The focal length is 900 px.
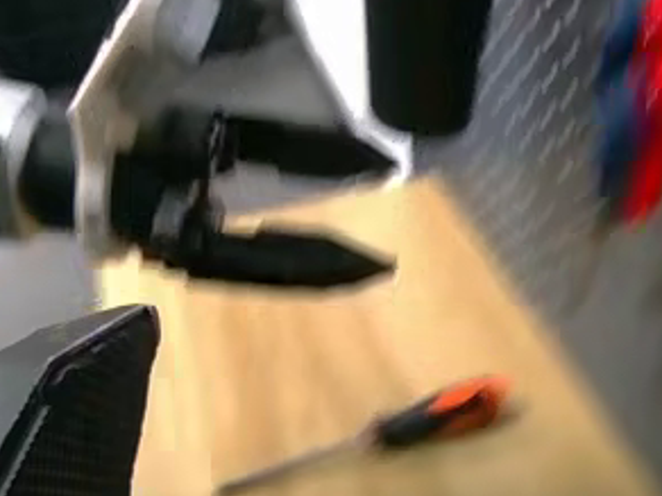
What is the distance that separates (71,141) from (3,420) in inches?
12.60

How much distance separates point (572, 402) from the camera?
1.748 feet

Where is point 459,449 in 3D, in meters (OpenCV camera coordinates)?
(0.074, 0.116, 0.513)

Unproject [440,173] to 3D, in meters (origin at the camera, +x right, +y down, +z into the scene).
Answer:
(0.092, -0.063, 0.746)

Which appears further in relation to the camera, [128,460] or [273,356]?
[273,356]

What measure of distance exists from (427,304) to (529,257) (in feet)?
0.254

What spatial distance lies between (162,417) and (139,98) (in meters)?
0.257

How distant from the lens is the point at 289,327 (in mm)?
614

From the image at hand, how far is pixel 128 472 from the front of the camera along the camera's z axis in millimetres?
94

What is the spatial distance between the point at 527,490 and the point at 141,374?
420 millimetres

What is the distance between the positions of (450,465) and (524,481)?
0.043 meters

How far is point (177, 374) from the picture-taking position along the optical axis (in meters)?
0.583

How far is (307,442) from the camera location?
0.524m

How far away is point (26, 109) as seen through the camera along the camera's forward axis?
15.07 inches

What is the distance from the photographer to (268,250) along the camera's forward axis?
1.190 ft

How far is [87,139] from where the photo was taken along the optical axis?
0.349 metres

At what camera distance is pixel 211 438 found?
0.533 meters

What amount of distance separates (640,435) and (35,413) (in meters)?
0.466

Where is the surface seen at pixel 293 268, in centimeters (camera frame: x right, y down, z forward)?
(-1.5, 0.8, 36.2)
